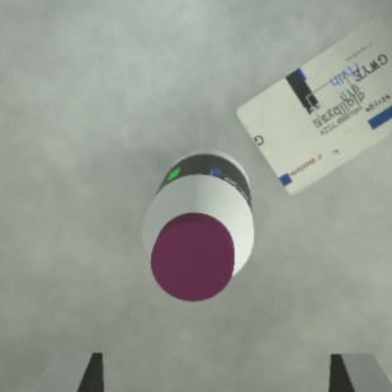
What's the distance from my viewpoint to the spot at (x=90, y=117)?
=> The distance from the camera to the spot at (x=90, y=117) is 0.327 metres.
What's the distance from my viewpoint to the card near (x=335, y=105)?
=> The distance from the camera to the card near (x=335, y=105) is 0.317 metres.
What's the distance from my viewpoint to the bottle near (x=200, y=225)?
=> The distance from the camera to the bottle near (x=200, y=225) is 0.223 metres.
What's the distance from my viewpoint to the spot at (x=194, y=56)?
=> The distance from the camera to the spot at (x=194, y=56) is 0.317 metres.
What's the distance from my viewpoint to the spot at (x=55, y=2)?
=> The distance from the camera to the spot at (x=55, y=2) is 0.315 metres.
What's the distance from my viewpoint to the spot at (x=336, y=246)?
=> The distance from the camera to the spot at (x=336, y=246) is 0.336 metres.
